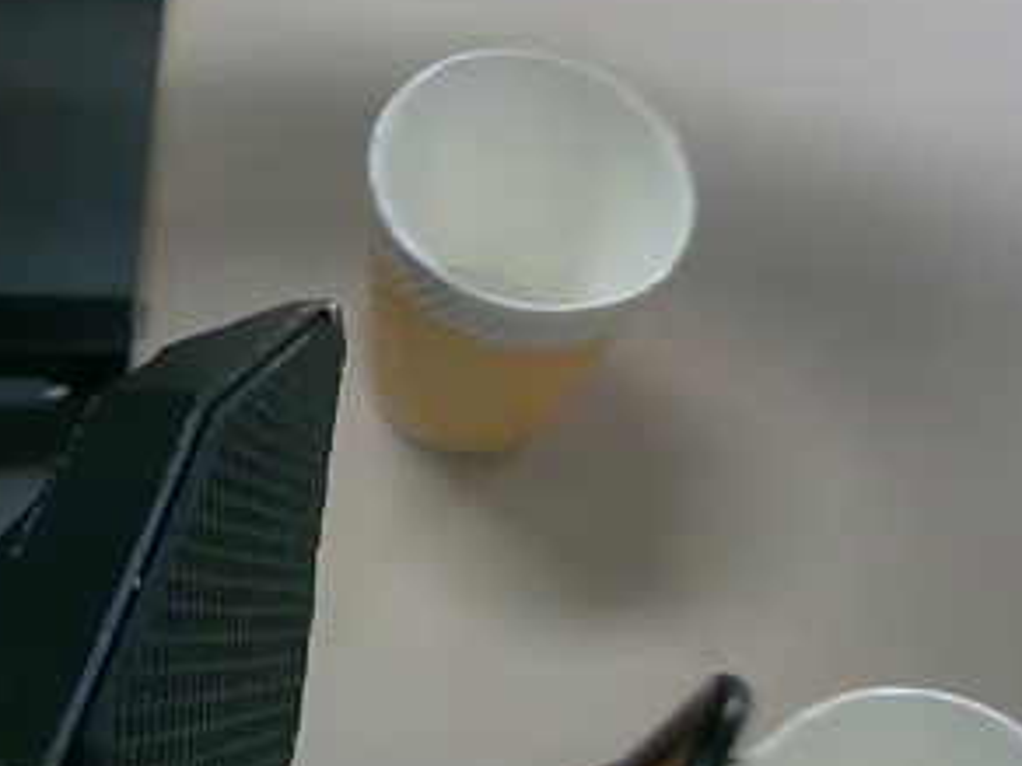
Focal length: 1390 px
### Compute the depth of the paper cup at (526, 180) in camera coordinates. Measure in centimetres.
34.6 centimetres

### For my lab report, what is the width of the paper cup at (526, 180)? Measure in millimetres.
68 millimetres

